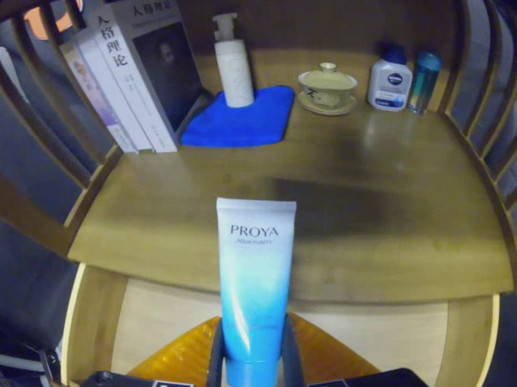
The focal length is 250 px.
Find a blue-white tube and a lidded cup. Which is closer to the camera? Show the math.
Blue-white tube: pixel (256, 286), depth ≈ 11.6 cm
Lidded cup: pixel (328, 86), depth ≈ 26.7 cm
Compare the depths: 11.6 < 26.7
Closer: blue-white tube
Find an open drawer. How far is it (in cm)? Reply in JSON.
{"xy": [374, 336], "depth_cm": 26.0}
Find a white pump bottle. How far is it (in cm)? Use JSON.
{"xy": [234, 66], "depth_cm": 27.5}
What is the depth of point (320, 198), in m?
0.242
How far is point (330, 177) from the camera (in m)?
0.254
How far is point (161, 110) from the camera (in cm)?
26.5
